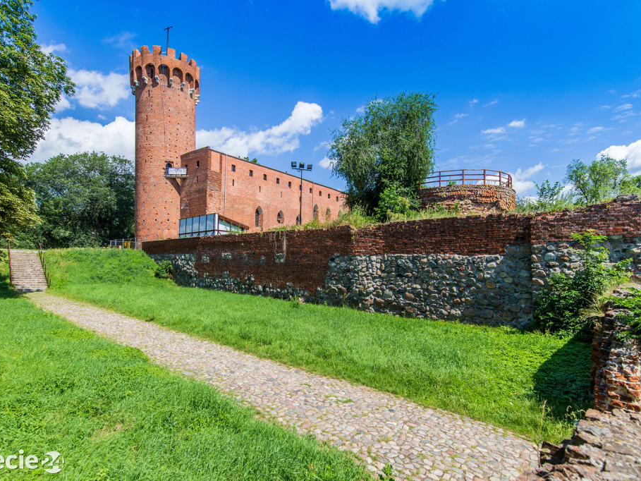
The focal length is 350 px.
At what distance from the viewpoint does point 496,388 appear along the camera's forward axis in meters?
5.24

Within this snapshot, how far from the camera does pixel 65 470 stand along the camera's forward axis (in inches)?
105

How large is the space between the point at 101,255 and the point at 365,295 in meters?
20.1

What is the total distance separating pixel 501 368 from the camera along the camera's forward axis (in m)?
5.94

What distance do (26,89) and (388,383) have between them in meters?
16.8

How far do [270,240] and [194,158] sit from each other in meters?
22.1

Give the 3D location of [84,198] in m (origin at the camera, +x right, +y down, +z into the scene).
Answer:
(-26.33, -4.69, 37.65)

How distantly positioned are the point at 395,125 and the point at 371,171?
3341 mm

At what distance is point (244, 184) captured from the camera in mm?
36758

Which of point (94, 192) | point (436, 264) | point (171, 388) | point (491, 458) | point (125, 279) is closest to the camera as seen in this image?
point (491, 458)

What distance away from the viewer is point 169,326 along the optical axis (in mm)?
9531

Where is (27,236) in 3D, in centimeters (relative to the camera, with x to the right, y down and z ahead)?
(-3110, -43, 3556)

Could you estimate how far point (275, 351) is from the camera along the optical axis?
276 inches

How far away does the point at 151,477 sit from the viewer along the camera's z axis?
269 cm

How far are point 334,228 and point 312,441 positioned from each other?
9.42 metres

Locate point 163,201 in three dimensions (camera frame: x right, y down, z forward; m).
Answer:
(-14.77, -3.68, 32.02)

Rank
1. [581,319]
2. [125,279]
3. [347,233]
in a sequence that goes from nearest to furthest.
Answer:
[581,319]
[347,233]
[125,279]

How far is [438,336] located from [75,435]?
6.76 m

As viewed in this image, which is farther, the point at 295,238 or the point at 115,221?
the point at 115,221

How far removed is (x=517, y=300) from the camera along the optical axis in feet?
28.5

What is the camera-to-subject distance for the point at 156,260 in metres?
23.3

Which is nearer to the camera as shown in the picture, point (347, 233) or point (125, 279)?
point (347, 233)

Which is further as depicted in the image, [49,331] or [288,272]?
[288,272]
